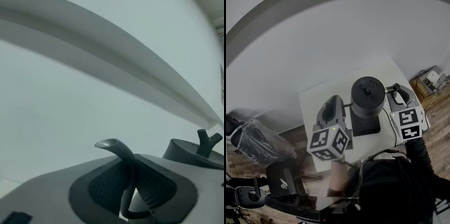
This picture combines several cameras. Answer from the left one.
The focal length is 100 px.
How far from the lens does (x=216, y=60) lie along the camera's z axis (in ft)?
2.285

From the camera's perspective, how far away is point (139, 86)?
1.788 feet

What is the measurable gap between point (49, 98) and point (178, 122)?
2.807 ft

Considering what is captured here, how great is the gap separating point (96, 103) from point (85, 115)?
71mm

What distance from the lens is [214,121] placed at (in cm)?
90.4

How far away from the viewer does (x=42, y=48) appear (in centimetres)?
36.6

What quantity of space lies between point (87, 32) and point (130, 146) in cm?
60.4

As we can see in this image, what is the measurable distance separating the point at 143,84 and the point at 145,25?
1.014ft

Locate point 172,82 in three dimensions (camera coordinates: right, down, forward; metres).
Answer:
(0.383, -0.186, 0.553)

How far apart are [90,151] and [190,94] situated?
0.759 meters

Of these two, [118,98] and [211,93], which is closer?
[118,98]

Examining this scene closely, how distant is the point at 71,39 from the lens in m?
0.404

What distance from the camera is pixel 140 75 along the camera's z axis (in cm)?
54.3

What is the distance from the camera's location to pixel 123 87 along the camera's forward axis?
512mm

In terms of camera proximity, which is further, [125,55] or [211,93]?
[211,93]

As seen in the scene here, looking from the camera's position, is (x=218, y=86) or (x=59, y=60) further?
(x=218, y=86)

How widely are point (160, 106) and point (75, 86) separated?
516 mm

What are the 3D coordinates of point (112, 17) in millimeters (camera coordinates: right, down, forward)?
(-12, -345, 287)

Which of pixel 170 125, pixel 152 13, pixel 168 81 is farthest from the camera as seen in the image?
pixel 170 125

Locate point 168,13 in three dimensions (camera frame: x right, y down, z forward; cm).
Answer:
(30.9, -58.3, 38.6)

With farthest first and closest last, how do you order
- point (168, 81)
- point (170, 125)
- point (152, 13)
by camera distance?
1. point (170, 125)
2. point (168, 81)
3. point (152, 13)

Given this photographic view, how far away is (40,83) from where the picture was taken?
1.245 feet

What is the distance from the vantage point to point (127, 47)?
1.339 feet
